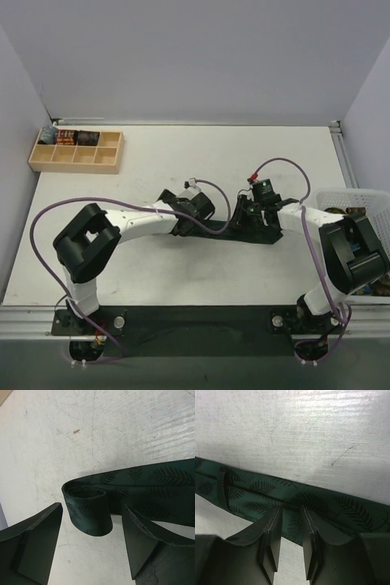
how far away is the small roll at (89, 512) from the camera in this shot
6.2 inches
